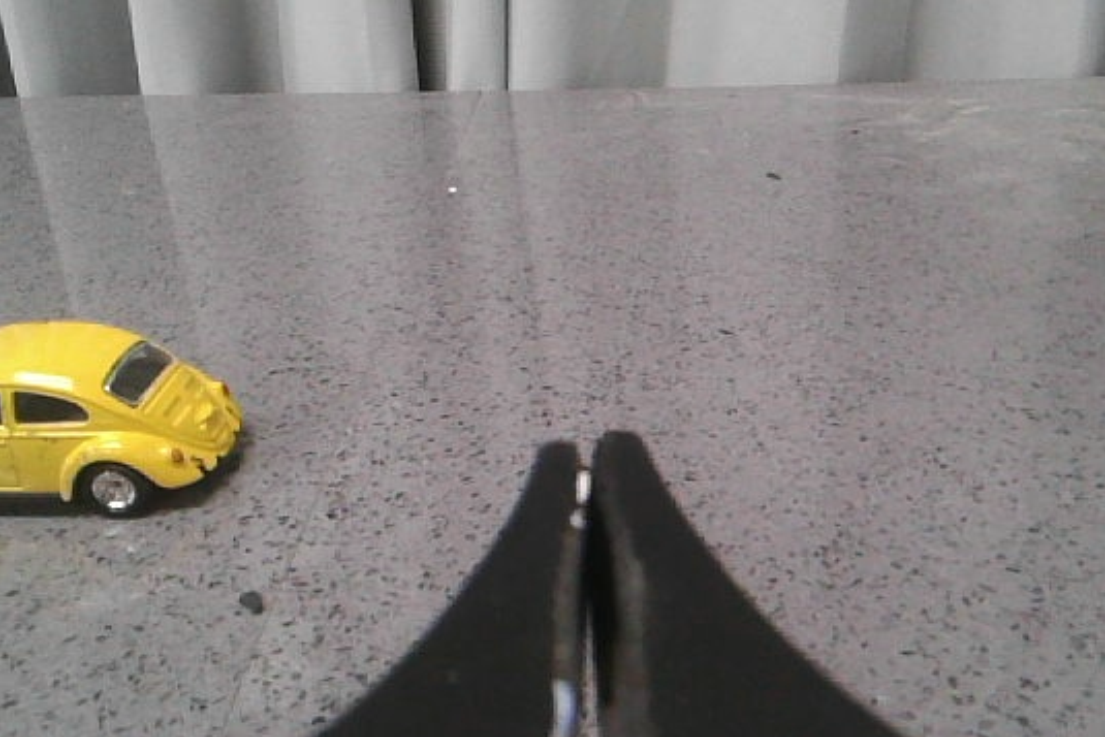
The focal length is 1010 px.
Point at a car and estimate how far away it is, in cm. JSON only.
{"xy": [71, 409], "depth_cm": 26.5}
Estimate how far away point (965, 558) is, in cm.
24.8
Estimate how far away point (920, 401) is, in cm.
31.4
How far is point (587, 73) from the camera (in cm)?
68.8
